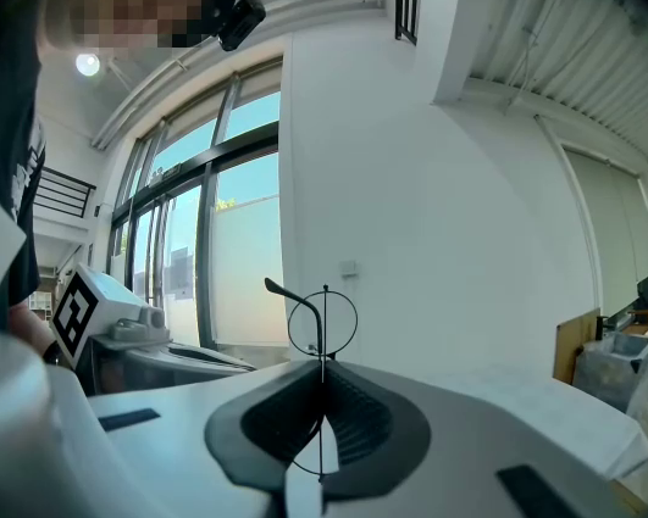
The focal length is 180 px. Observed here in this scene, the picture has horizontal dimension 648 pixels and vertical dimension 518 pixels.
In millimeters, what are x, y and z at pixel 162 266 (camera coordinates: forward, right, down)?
(1601, -1706, 53)

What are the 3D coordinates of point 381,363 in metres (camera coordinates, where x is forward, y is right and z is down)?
(0.825, 0.291, 0.530)

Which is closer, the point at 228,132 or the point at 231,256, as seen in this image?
the point at 231,256

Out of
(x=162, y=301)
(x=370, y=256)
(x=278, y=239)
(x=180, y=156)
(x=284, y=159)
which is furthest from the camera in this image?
(x=180, y=156)

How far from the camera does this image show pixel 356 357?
858 millimetres

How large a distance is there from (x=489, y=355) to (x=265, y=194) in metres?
1.871

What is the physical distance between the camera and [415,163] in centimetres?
94.6

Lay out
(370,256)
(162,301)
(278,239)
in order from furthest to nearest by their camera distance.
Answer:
(162,301) → (278,239) → (370,256)

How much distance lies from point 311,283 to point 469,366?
3.161 feet

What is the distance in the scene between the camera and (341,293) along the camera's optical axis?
3.063 feet

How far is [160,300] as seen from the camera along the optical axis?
153.2cm

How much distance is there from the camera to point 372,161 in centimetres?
100.5

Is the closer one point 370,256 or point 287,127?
point 370,256

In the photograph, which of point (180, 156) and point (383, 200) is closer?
point (383, 200)

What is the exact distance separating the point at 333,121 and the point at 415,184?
0.716 metres

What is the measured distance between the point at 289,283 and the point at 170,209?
184.6 centimetres

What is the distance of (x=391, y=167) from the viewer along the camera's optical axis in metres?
0.975

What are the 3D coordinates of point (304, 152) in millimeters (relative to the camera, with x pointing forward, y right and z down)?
(1120, -128, -693)

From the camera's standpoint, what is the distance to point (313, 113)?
3.846 ft

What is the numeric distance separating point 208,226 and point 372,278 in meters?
1.484

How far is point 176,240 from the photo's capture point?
1.605 m

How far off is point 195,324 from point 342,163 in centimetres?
174.9

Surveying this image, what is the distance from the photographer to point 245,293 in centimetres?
137.5
